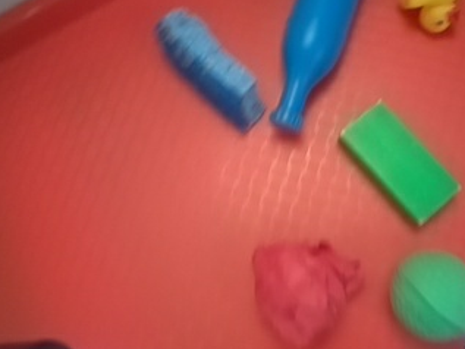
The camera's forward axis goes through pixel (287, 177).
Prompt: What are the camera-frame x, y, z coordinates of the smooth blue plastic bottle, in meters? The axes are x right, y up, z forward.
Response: (0.017, 0.084, 0.263)

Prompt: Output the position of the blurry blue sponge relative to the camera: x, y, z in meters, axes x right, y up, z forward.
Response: (-0.044, 0.059, 0.267)

